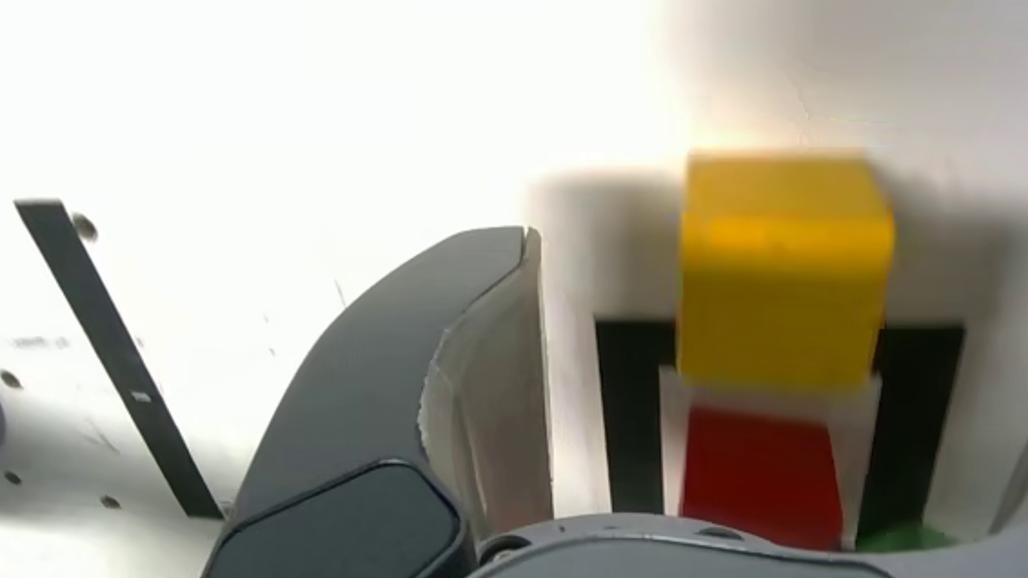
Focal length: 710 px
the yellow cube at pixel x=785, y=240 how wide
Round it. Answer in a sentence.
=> From the image, the width of the yellow cube at pixel x=785, y=240 is estimated at 4 cm.
